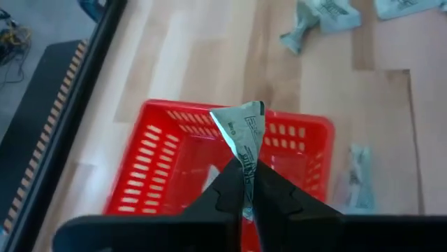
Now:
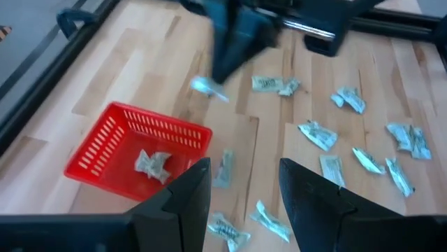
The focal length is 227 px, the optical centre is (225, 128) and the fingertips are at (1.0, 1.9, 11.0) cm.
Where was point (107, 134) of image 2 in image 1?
[152, 151]
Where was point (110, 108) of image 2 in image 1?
[145, 112]
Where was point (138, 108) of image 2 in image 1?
[186, 103]
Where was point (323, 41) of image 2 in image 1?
out of view
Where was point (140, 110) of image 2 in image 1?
[190, 106]
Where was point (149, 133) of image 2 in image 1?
[214, 136]
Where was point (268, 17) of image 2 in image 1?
out of view
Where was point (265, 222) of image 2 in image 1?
out of view
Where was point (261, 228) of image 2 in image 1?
out of view
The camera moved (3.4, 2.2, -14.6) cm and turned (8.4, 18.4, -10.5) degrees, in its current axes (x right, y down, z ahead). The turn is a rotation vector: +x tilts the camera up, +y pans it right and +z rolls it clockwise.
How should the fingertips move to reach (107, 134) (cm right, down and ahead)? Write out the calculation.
Match in image 1: (152, 151)
Lens distortion: small
Without the rotation = (152, 151) rotated by (-8.4, -18.4, 10.5) degrees = (48, 169)
Shift in x = 48 - 107 = -59 px
Pixels from centre = 48 - 225 = -177 px
Depth = (focal length * move right - pixels from centre * move ahead) / shift = (227 * 3.4 - (-177) * (-14.6)) / (-59) = (771.8 - 2584.2) / (-59) = -1812.4 / (-59) = 30.7 cm
Right of the camera ≈ -16.1 cm
Down from the camera ≈ 0.9 cm
From the fingertips = (right, down, depth) - fingertips = (-16.1, 0.9, 30.7) - (1.0, 1.9, 11.0) = (-17.1, -1.0, 19.7) cm
Between the fingers? no
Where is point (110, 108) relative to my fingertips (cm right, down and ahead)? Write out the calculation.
Match in image 1: (145, 112)
Lens distortion: small
Without the rotation = (145, 112) rotated by (-8.4, -18.4, 10.5) degrees = (52, 121)
Shift in x = 52 - 110 = -58 px
Pixels from centre = 52 - 225 = -173 px
Depth = (focal length * move right - pixels from centre * move ahead) / shift = (227 * 3.4 - (-173) * (-14.6)) / (-58) = (771.8 - 2525.8) / (-58) = -1754 / (-58) = 30.2 cm
Right of the camera ≈ -15.4 cm
Down from the camera ≈ -2.6 cm
From the fingertips = (right, down, depth) - fingertips = (-15.4, -2.6, 30.2) - (1.0, 1.9, 11.0) = (-16.4, -4.5, 19.2) cm
Between the fingers? no
